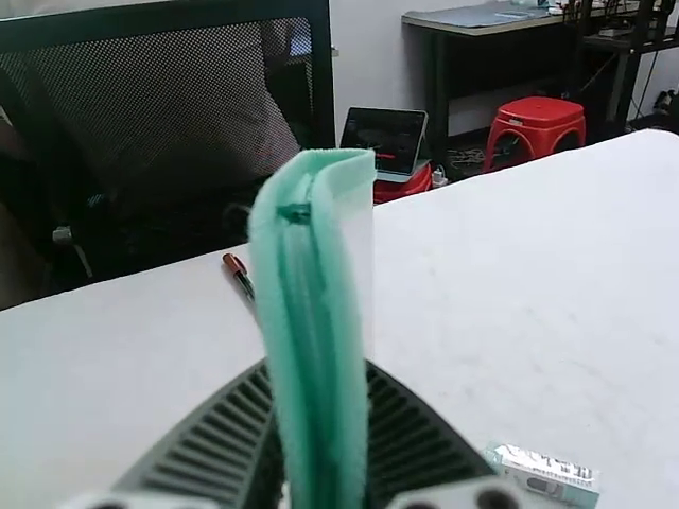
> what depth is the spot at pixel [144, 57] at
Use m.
0.639
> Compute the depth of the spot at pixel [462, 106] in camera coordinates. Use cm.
237.6
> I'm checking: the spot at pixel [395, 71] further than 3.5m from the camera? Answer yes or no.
no
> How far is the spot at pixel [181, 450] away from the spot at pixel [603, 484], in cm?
25.7
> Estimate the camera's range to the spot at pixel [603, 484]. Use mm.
260
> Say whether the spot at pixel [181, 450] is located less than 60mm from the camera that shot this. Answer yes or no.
no
